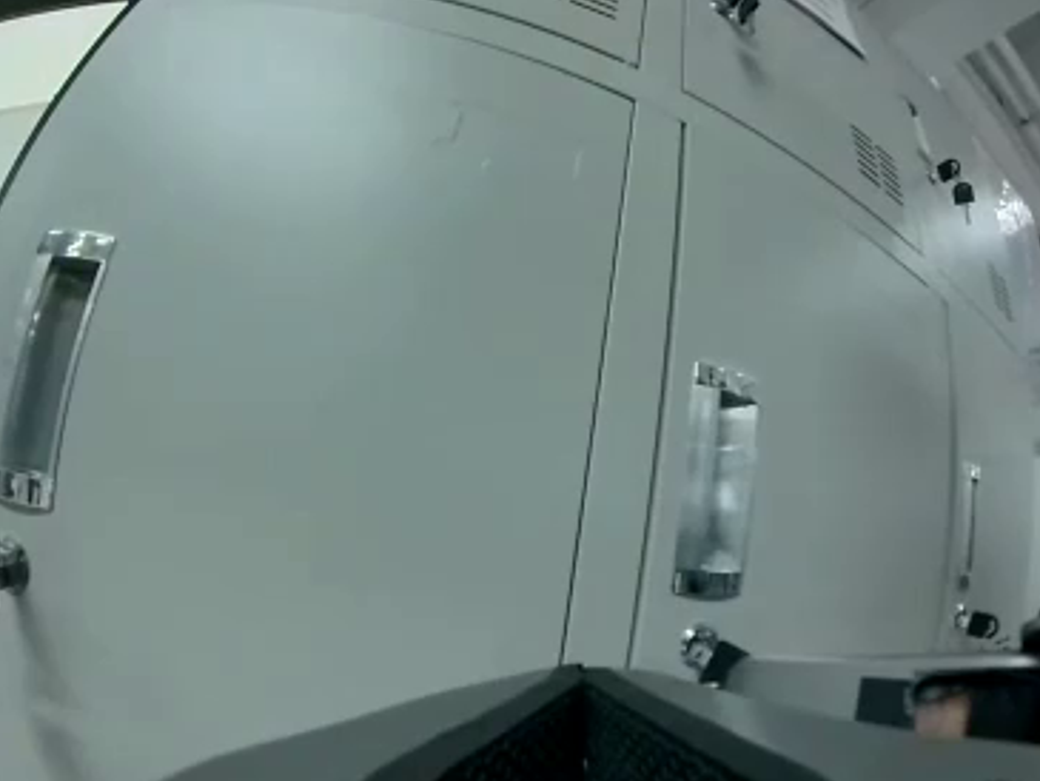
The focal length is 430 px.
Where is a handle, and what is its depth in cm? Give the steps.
Position in the image: (728, 414)
Edge pixels: (707, 599), (728, 372)
Span in pixels = sqrt((728 - 707)^2 + (599 - 372)^2) = 228 px
Real span ≈ 11.0 cm
Depth = focal length * real span / span in pixels = 430 * 11.0 / 228 = 20.7 cm
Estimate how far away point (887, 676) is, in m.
0.10
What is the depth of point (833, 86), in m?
0.29
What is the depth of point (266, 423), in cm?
13.0
